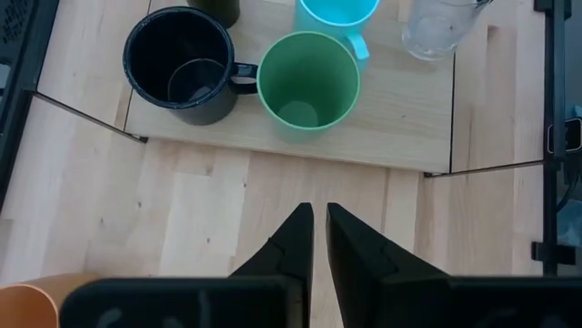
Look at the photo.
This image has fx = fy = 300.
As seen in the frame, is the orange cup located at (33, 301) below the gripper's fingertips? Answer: yes
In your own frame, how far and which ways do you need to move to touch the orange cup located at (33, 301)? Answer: 292 millimetres left, then 189 millimetres down, then 150 millimetres forward
